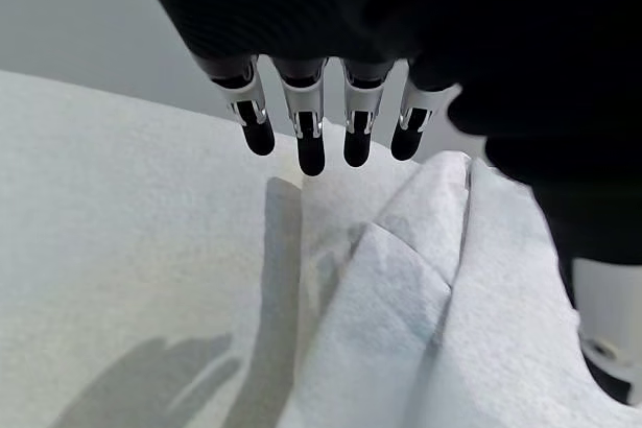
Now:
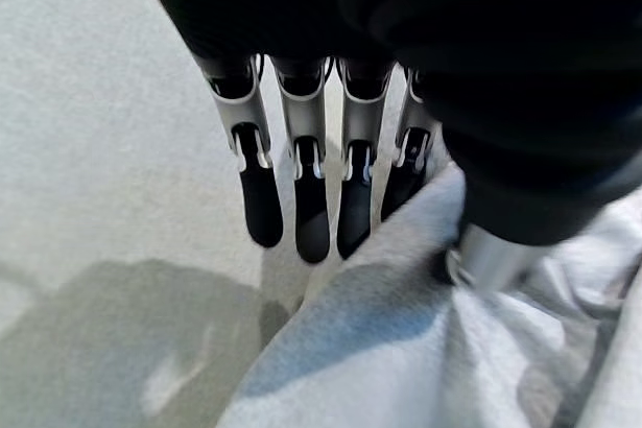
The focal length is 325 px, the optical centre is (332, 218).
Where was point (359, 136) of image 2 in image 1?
moved
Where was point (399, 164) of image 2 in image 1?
moved
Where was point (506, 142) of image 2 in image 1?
on the gripper
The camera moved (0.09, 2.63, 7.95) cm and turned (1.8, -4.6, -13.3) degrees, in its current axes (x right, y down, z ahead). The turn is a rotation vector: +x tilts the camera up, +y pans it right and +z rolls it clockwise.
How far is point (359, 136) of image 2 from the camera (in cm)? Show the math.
Same point in image 1: it moved, so can't triangulate
Depth ≈ 14.3 cm
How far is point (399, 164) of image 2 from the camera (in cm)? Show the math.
Same point in image 1: it moved, so can't triangulate
Depth ≈ 14.8 cm
